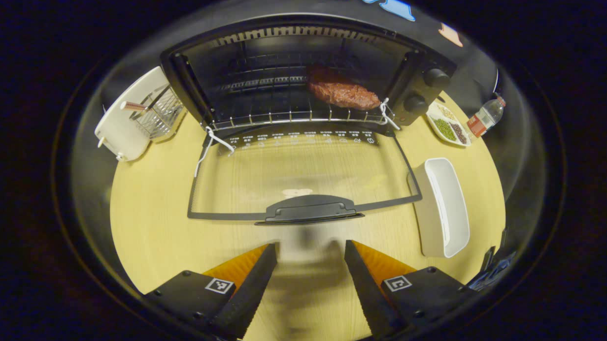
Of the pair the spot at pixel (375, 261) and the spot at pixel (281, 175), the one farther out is the spot at pixel (281, 175).
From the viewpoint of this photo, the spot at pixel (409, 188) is 18 cm away.
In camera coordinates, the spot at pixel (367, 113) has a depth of 18 cm.
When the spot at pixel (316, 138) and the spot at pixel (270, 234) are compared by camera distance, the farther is the spot at pixel (316, 138).
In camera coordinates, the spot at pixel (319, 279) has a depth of 14 cm.
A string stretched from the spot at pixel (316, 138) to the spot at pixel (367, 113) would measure 8 cm.
